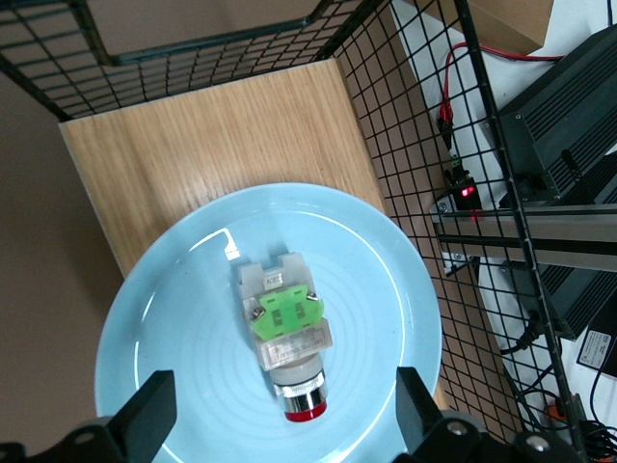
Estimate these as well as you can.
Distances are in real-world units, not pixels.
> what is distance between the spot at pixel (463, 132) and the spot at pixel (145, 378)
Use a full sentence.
As the crow flies, the spot at pixel (463, 132) to the spot at pixel (145, 378) is 43.3 centimeters.
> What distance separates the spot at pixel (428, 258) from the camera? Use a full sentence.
The distance from the camera to the spot at pixel (428, 258) is 43.2 centimeters.
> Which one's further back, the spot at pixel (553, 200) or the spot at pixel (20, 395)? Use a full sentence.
Between the spot at pixel (20, 395) and the spot at pixel (553, 200), the one that lies farther from the camera is the spot at pixel (553, 200).
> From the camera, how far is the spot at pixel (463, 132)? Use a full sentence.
The distance between the lens and the spot at pixel (463, 132) is 45.8 centimeters.
